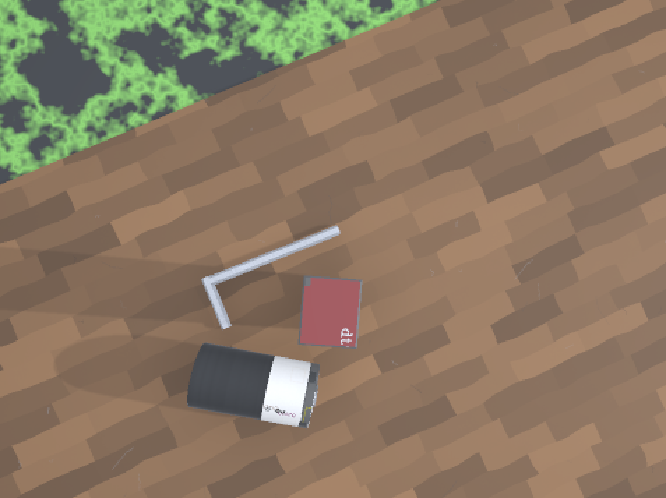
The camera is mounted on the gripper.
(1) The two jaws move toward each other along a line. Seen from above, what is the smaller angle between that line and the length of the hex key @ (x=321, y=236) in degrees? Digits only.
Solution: 24
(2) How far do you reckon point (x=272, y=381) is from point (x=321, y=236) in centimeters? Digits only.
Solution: 8
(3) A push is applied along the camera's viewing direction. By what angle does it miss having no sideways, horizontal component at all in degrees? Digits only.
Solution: 4
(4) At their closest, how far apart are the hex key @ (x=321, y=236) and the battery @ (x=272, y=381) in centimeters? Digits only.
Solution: 1
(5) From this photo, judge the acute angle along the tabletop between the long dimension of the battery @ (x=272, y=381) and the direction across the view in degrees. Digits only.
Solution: 12
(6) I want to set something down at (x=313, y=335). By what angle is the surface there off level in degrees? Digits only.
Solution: 0
